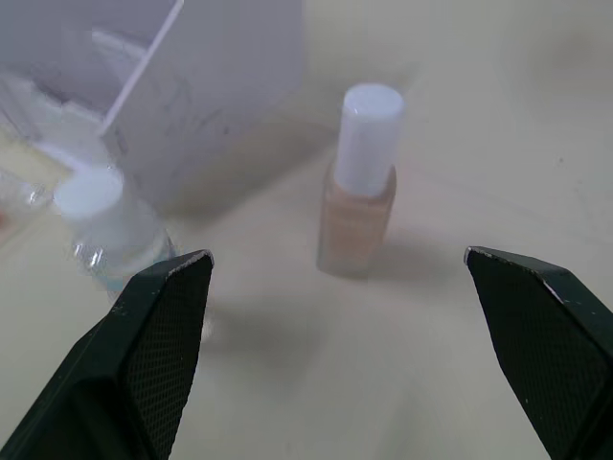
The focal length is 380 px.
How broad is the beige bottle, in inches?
1.3 inches
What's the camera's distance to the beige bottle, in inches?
6.6 inches
